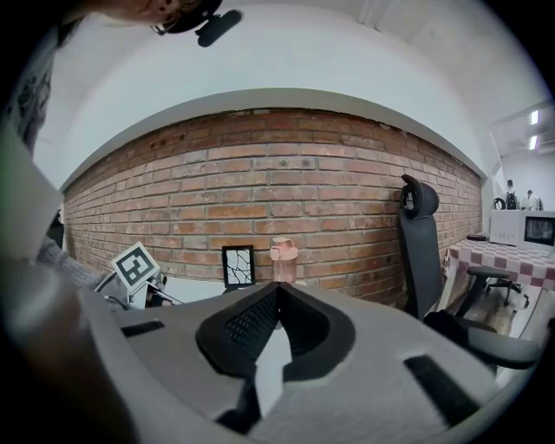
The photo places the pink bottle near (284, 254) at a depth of 0.362 m.
